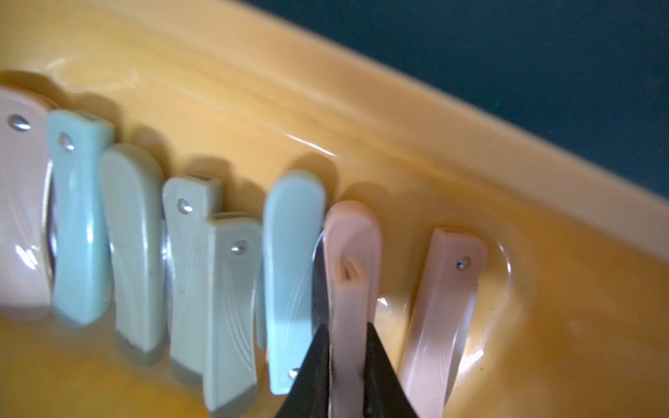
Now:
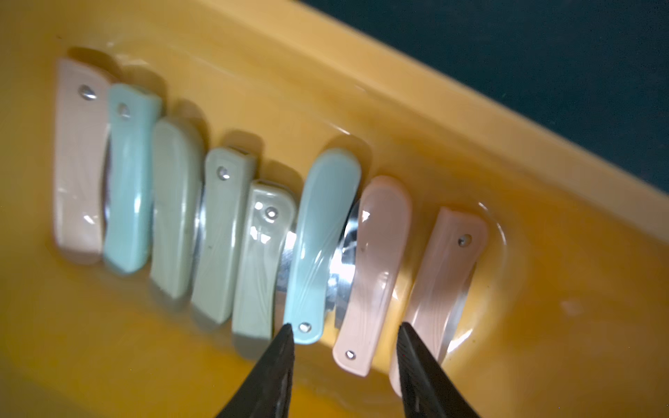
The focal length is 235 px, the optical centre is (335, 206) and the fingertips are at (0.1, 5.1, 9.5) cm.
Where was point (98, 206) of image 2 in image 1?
[42, 252]
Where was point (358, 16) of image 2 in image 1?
[333, 25]
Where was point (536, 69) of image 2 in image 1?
[529, 75]
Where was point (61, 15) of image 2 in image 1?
out of view
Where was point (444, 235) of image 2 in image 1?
[440, 260]
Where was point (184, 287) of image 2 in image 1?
[157, 337]
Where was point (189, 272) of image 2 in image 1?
[161, 319]
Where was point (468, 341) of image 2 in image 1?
[475, 368]
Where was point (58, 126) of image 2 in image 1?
out of view
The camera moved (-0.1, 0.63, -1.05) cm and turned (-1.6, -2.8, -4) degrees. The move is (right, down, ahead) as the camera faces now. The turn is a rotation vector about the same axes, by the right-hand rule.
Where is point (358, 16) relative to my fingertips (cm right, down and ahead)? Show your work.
In image 1: (333, 25)
Lens distortion: small
Without the rotation = (333, 25) rotated by (1.6, 2.8, 4) degrees = (358, 15)
Disparity in y = 15 - 16 = -1 px, too small to triangulate
Estimated depth ≈ 9.2 cm
Right of the camera ≈ 0.9 cm
Down from the camera ≈ -6.9 cm
From the fingertips = (right, down, depth) - fingertips = (0.9, -6.9, 9.2) - (0.1, 5.1, 9.5) = (0.8, -12.0, -0.3) cm
Is that point where the fingertips would close? no
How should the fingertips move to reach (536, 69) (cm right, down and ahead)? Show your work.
In image 1: (529, 75)
Lens distortion: small
Without the rotation = (529, 75) rotated by (1.6, 2.8, 4) degrees = (562, 75)
Disparity in x = 562 - 536 = 26 px
Pixels from centre = 562 - 335 = 227 px
Depth = (focal length · move right - pixels from centre · move ahead) / disparity = (235 · (-0.1) - 227 · (-1.05)) / 26 = (-23.5 - (-238.35)) / 26 = 214.85 / 26 = 8.3 cm
Right of the camera ≈ 7.2 cm
Down from the camera ≈ -4.5 cm
From the fingertips = (right, down, depth) - fingertips = (7.2, -4.5, 8.3) - (0.1, 5.1, 9.5) = (7.1, -9.6, -1.2) cm
Is that point where the fingertips would close? no
